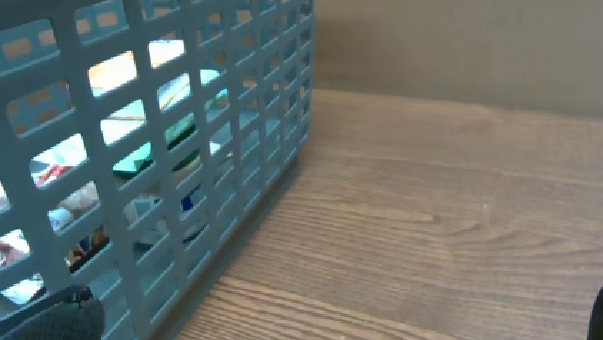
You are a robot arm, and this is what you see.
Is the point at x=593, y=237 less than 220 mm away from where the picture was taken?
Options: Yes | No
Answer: No
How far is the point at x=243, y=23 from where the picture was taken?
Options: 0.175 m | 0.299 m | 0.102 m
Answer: 0.299 m
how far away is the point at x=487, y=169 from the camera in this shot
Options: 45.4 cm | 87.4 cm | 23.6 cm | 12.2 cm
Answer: 45.4 cm
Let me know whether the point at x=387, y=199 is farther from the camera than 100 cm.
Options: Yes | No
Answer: No
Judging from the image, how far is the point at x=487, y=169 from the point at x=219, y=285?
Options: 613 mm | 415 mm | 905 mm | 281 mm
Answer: 281 mm
